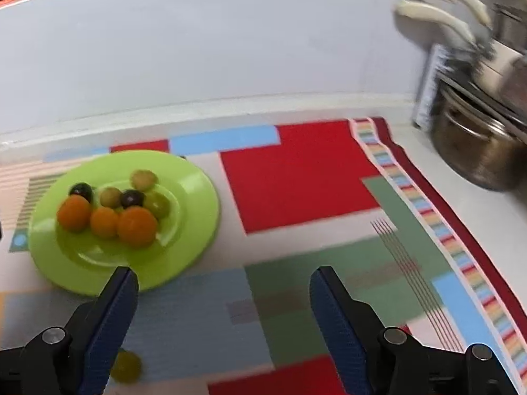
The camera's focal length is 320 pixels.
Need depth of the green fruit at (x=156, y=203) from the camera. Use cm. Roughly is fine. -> 34
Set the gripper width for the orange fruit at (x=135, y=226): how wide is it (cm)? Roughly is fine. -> 4
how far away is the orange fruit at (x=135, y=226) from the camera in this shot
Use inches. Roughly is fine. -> 12
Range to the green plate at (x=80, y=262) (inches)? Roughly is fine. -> 12
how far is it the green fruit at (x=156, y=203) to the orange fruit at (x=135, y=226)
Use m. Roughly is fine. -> 0.05
